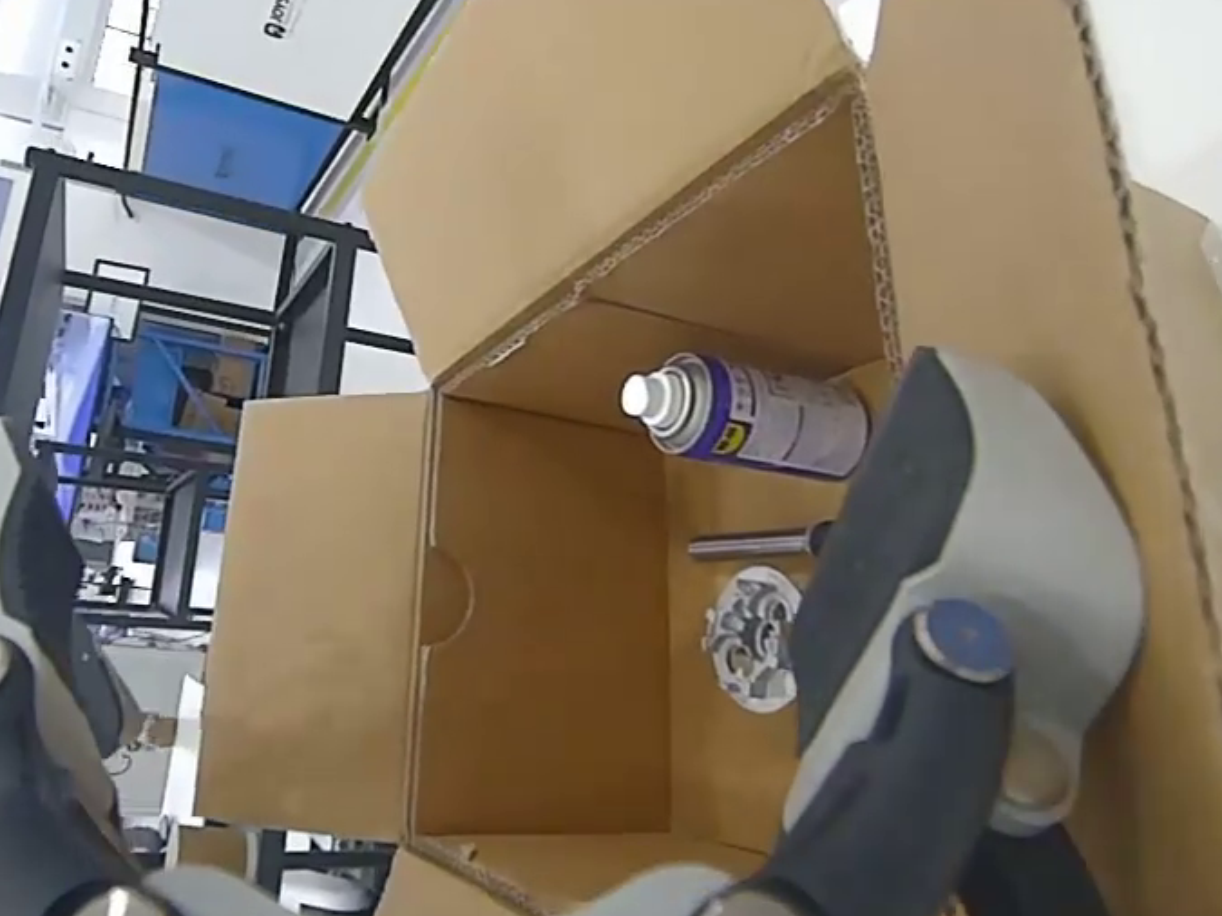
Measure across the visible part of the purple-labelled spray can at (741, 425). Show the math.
Physical size ≈ 4.2 cm
Edges: (735, 466), (752, 364)
Size in the image = √((752 - 735)² + (466 - 364)²) = 103 px
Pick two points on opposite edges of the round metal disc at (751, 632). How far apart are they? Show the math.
Physical size ≈ 5.7 cm
Edges: (747, 710), (755, 565)
Size in the image = √((755 - 747)² + (710 - 565)²) = 145 px
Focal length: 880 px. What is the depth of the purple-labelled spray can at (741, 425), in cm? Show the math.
Distance = focal length × physical size / size in the image = 880 × 4.2 / 103 = 35.9 cm
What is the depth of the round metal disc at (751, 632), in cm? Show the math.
Distance = focal length × physical size / size in the image = 880 × 5.7 / 145 = 34.6 cm
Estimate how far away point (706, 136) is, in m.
0.267
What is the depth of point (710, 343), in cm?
39.1
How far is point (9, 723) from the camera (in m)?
0.075
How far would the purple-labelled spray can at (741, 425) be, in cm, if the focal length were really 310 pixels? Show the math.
Distance = focal length × physical size / size in the image = 310 × 4.2 / 103 = 12.6 cm
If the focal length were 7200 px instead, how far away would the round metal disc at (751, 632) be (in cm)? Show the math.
Distance = focal length × physical size / size in the image = 7200 × 5.7 / 145 = 283.0 cm
